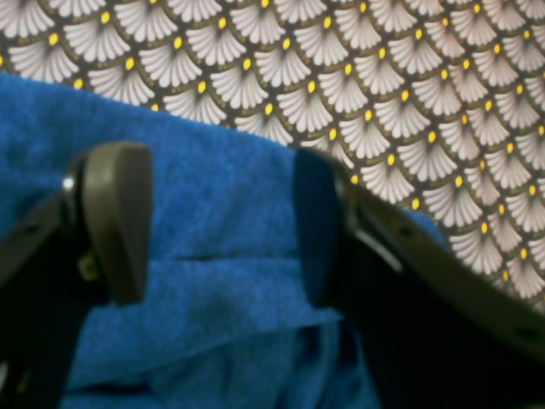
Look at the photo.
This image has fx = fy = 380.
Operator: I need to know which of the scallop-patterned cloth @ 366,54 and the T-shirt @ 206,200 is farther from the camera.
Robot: The scallop-patterned cloth.
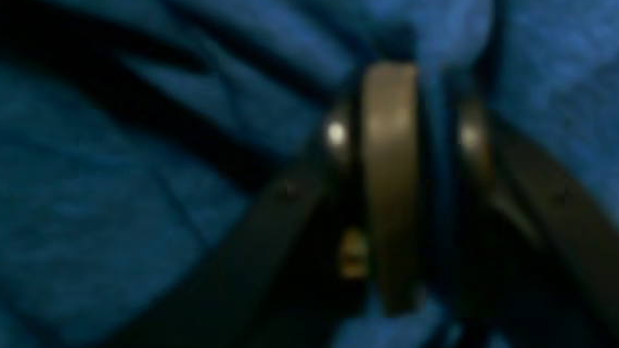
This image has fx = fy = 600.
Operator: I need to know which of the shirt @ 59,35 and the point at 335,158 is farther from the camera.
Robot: The shirt @ 59,35.
